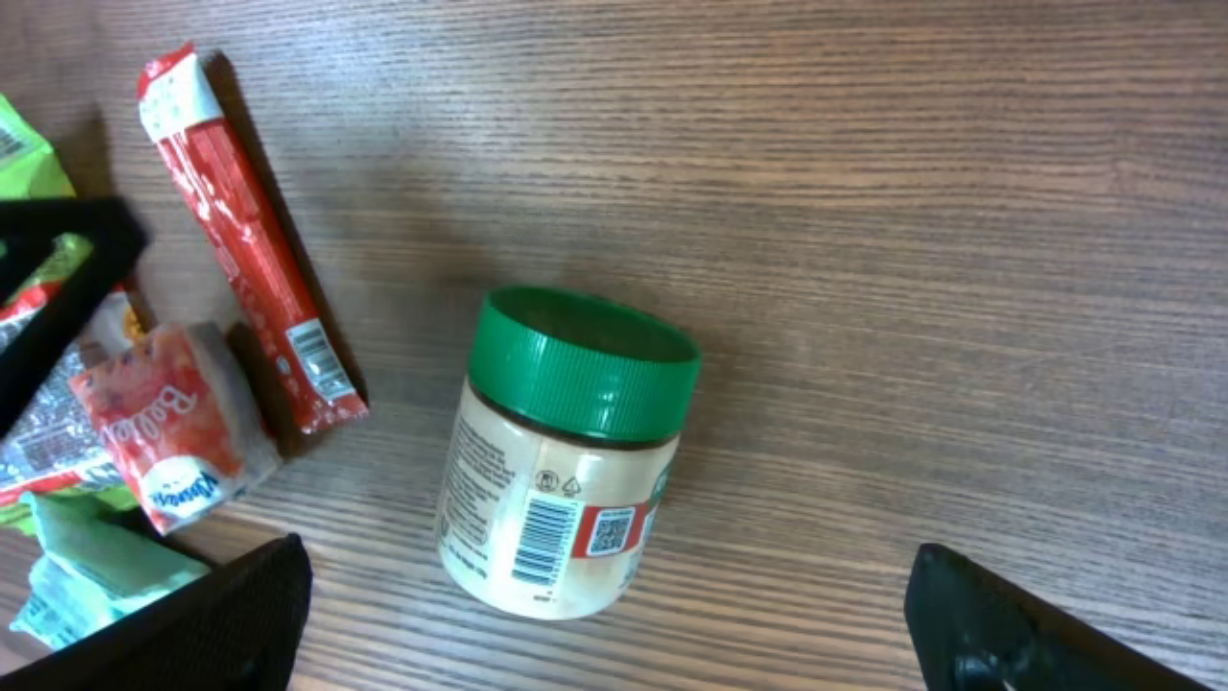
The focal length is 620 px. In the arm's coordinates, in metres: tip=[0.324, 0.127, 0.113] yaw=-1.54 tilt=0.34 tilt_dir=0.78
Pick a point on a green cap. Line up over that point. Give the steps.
Green cap: pixel (582, 363)
Where the gripper would land: (676, 421)
Gap right in the image ≈ -0.021 m
Gap up in the image ≈ 0.019 m
Image right, in the arm's axes = (cos(yaw), sin(yaw)) = (cos(-1.54), sin(-1.54)) = (0.031, -1.000)
Image up, in the arm's axes = (-sin(yaw), cos(yaw)) = (1.000, 0.031)
Move = gap right × image right + gap up × image up = -0.021 × (0.031, -1.000) + 0.019 × (1.000, 0.031) = (0.018, 0.022) m
New position = tip + move = (0.324, 0.127) + (0.018, 0.022) = (0.342, 0.149) m
Distance to move = √(0.018² + 0.022²) = 0.028 m
Lined up before moving (within 0.02 m)? 0.028 ≥ 0.02, so no
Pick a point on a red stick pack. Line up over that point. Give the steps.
Red stick pack: pixel (185, 123)
Where the gripper would land: (676, 421)
Gap right in the image ≈ -0.192 m
Gap up in the image ≈ 0.090 m
Image right, in the arm's axes = (cos(yaw), sin(yaw)) = (cos(-1.54), sin(-1.54)) = (0.031, -1.000)
Image up, in the arm's axes = (-sin(yaw), cos(yaw)) = (1.000, 0.031)
Move = gap right × image right + gap up × image up = -0.192 × (0.031, -1.000) + 0.090 × (1.000, 0.031) = (0.084, 0.195) m
New position = tip + move = (0.324, 0.127) + (0.084, 0.195) = (0.408, 0.322) m
Distance to move = √(0.084² + 0.195²) = 0.212 m
Lined up before moving (within 0.02 m)? 0.212 ≥ 0.02, so no
